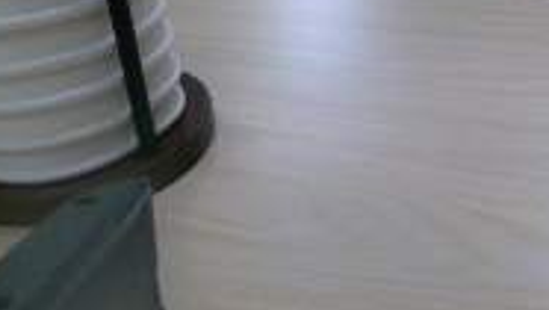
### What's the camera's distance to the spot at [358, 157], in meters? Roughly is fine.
I'd estimate 0.24 meters.

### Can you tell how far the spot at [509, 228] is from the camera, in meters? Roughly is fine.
The spot at [509, 228] sits about 0.20 meters away.

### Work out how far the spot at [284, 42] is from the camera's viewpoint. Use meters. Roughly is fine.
It's about 0.34 meters away.

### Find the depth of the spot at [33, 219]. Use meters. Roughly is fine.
Somewhere near 0.23 meters.

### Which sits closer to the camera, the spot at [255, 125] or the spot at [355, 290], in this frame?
Closer: the spot at [355, 290]

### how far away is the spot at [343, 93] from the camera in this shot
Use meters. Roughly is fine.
About 0.29 meters from the camera.

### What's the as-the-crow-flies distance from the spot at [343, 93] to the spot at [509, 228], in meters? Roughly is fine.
Roughly 0.11 meters in a straight line.

